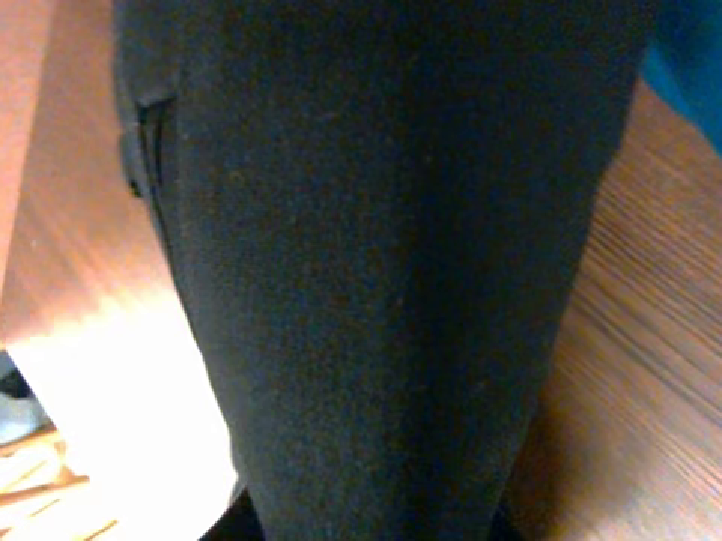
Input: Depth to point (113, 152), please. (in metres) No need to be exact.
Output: It's 0.34 m away.
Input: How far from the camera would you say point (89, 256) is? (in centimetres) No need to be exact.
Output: Roughly 37 cm.
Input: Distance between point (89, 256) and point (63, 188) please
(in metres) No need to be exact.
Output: Straight line: 0.06 m.
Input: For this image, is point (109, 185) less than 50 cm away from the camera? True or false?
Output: True
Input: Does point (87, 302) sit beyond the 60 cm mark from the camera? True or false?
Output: False
